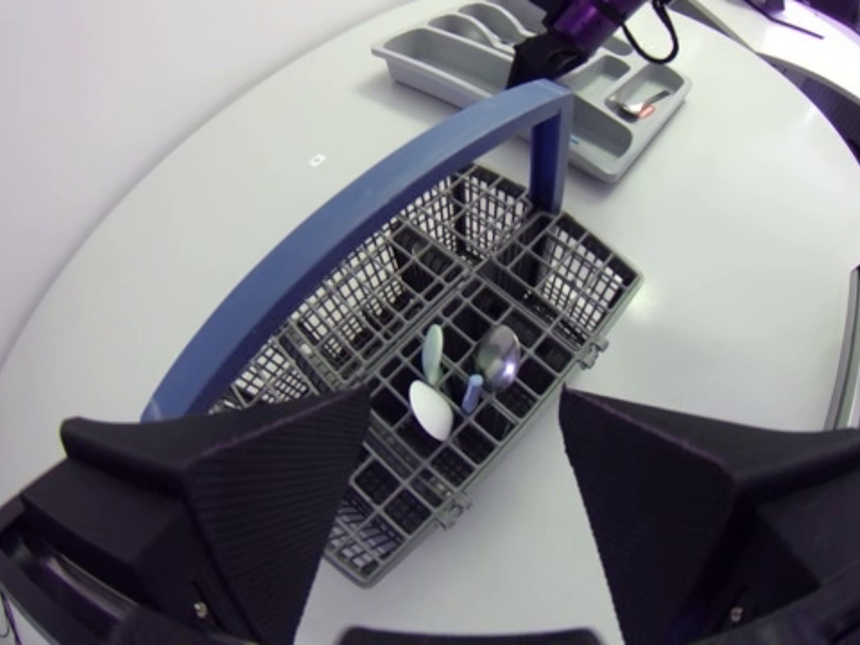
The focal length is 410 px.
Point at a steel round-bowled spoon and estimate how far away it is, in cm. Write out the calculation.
Location: (498, 348)
Opposite edges: (487, 334), (511, 382)
Size in the image = √((511 − 487)² + (382 − 334)²) = 54 px
Actual size ≈ 2.4 cm
Distance = focal length × actual size / size in the image = 410 × 2.4 / 54 = 18.2 cm
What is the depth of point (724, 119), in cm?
46.9
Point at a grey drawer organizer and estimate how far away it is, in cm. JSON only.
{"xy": [447, 56], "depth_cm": 49.2}
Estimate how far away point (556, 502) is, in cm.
26.3
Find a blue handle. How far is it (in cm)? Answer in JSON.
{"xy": [531, 106], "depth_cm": 14.2}
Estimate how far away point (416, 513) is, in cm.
16.4
